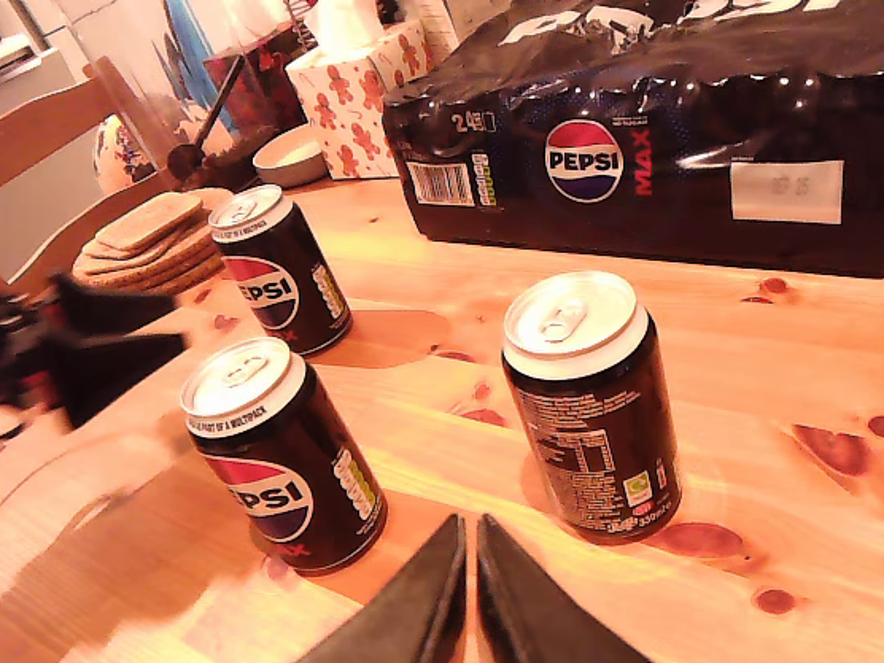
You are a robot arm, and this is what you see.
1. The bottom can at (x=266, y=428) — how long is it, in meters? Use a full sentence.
The length of the bottom can at (x=266, y=428) is about 0.12 meters.
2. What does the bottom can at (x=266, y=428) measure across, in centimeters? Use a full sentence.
Width-wise, the bottom can at (x=266, y=428) comes in at 6 centimeters.
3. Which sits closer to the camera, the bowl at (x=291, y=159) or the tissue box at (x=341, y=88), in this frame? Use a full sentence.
Of the bowl at (x=291, y=159) and the tissue box at (x=341, y=88), the one in front from the camera's view is the tissue box.
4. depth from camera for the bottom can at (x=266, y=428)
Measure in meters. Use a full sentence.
Seen from the camera, the bottom can at (x=266, y=428) lies at a depth of 0.31 meters.
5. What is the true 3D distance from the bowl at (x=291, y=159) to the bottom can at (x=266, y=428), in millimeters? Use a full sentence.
The bowl at (x=291, y=159) and the bottom can at (x=266, y=428) sit about 610 millimeters from each other.
